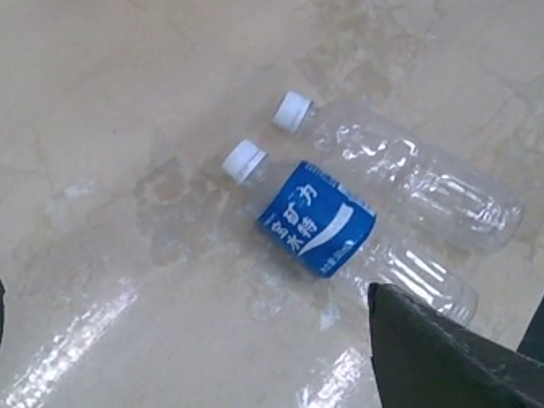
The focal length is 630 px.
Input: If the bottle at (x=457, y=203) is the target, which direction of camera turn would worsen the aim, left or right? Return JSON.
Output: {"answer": "left"}
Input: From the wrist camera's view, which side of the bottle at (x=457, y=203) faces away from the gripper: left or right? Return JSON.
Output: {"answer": "right"}
